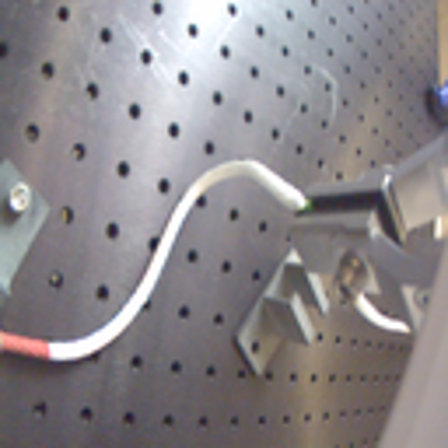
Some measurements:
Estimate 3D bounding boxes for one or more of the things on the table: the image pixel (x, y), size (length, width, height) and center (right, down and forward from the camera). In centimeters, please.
1. gray plastic bracket: [281, 313], [6.2, 3.6, 2.9], [4.1, 4.6, 23.4] cm

